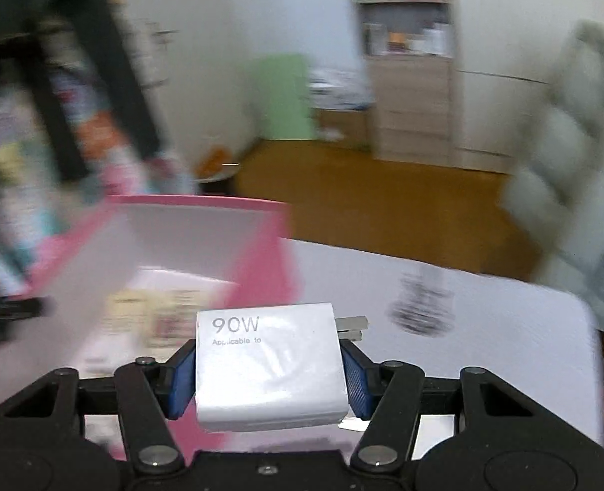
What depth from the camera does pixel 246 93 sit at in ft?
7.83

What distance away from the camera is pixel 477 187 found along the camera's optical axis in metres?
1.80

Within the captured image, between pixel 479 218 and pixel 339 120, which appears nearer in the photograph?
pixel 479 218

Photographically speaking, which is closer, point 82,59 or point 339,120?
point 82,59

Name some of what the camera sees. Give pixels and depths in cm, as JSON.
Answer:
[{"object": "white charger block", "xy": [270, 367], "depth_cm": 12.3}]

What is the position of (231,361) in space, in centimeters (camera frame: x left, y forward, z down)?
(2.4, 12.4, 4.0)

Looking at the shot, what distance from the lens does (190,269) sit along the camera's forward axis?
42.3 centimetres

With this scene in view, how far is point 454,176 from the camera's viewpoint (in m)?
1.91

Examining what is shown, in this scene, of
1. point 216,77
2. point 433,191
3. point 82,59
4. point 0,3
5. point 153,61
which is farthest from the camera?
point 216,77

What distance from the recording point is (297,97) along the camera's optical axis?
2.34 meters

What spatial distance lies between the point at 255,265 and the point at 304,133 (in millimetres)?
2334

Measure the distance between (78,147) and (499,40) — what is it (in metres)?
1.82

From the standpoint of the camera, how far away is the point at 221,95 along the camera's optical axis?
2117 mm

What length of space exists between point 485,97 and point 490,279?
167.7 cm

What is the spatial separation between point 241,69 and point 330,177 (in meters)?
1.00

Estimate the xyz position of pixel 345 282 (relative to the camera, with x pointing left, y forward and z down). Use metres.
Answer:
(-0.046, 0.388, 0.038)

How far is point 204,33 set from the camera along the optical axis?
1867 mm

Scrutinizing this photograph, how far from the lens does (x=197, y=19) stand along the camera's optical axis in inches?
70.46
